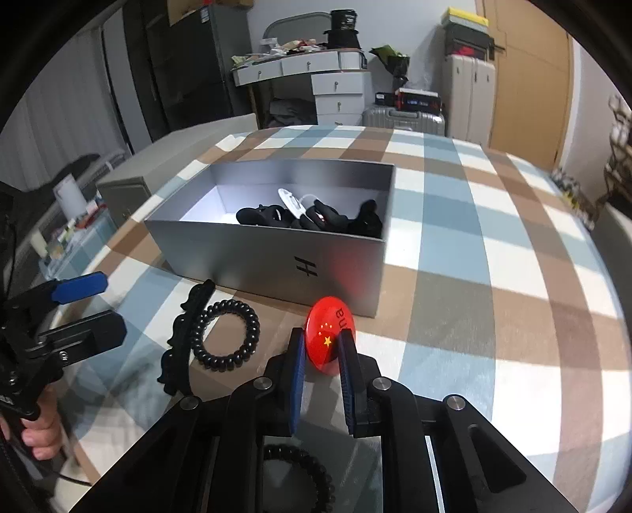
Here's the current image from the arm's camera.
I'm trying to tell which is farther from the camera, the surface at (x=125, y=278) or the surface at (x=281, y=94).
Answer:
The surface at (x=281, y=94)
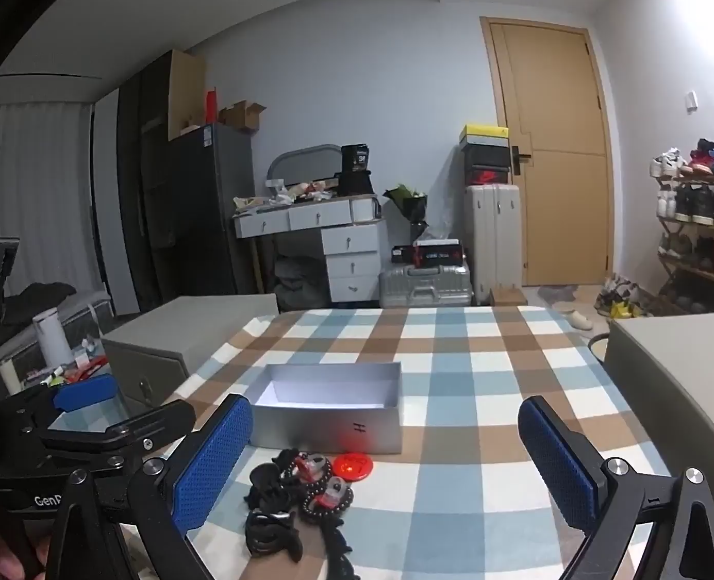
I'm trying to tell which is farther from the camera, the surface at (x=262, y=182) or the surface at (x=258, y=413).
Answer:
The surface at (x=262, y=182)
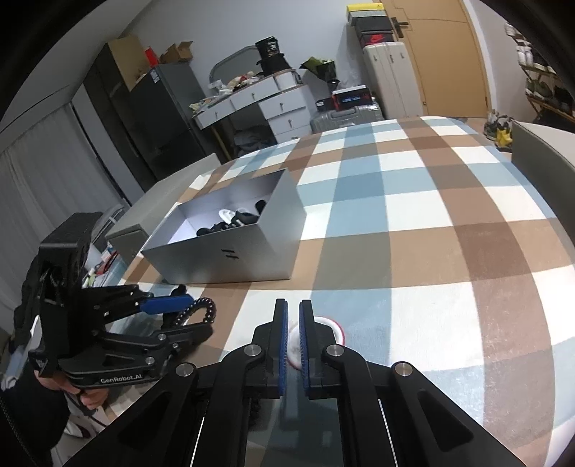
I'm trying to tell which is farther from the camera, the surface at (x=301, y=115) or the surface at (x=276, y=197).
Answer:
The surface at (x=301, y=115)
